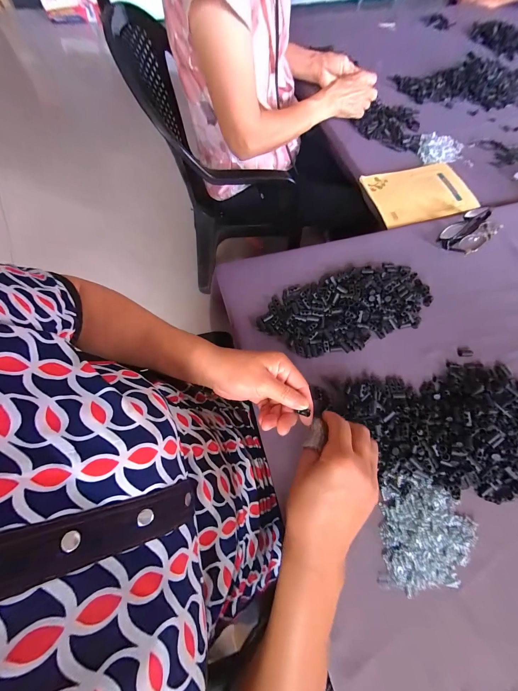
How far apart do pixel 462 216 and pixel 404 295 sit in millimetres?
251

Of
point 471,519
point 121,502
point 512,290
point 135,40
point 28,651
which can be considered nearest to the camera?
point 28,651

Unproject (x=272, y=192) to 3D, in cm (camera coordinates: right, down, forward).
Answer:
(3.6, -38.9, 67.1)

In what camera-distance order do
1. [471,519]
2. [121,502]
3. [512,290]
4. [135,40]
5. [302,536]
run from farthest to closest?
[135,40] > [512,290] > [471,519] > [302,536] > [121,502]

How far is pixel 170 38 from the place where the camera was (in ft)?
1.56

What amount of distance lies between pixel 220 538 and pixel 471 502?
0.31 meters

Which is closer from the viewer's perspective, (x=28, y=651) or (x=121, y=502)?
(x=28, y=651)

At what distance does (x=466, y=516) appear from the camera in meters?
0.32

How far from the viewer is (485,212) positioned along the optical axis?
0.49 m

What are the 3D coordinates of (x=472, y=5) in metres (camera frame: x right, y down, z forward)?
(0.799, -1.273, 0.990)

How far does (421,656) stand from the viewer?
26.9 centimetres

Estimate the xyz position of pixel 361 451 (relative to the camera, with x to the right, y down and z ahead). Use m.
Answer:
(0.096, 0.099, 0.246)

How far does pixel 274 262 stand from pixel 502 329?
0.39 meters

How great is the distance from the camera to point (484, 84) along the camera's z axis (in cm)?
70.1

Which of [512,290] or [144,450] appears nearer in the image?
[144,450]

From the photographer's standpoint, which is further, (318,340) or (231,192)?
(231,192)

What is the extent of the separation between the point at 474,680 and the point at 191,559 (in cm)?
32.9

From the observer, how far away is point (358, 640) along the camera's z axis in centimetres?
27.6

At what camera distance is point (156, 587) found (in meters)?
0.17

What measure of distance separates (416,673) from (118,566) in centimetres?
32.8

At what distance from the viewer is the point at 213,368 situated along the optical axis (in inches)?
11.37

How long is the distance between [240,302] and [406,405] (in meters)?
0.28

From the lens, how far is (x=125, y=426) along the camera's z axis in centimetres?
19.7
